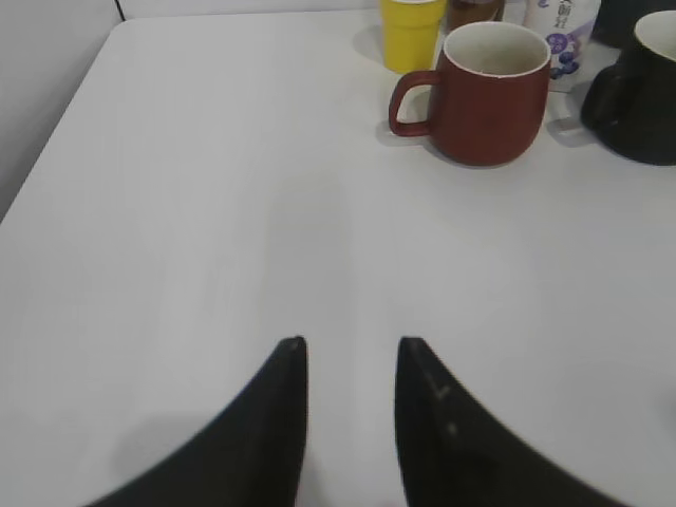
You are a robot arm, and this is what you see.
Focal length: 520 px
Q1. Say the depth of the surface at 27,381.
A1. 312 mm

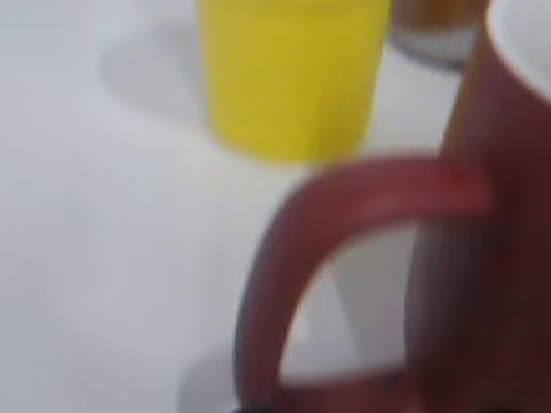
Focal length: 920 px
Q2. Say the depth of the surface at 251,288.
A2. 147 mm

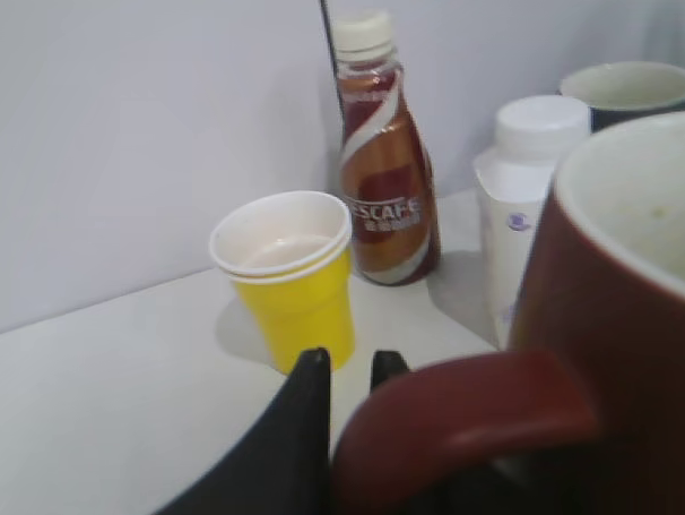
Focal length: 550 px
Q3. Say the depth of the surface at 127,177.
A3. 363 mm

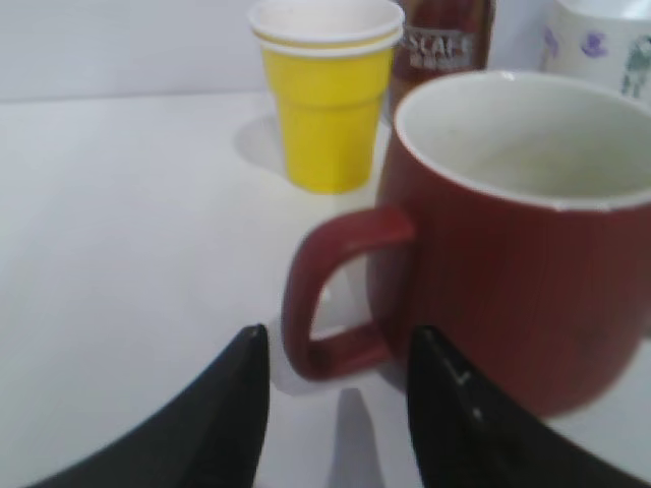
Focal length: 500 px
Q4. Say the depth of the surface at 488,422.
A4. 78 mm

